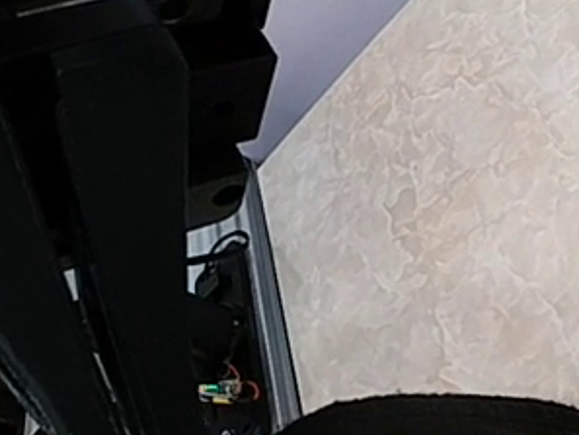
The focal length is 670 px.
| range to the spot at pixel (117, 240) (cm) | 8.7 |
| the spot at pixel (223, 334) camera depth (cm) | 51.9 |
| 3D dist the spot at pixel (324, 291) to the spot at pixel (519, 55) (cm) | 21.6 |
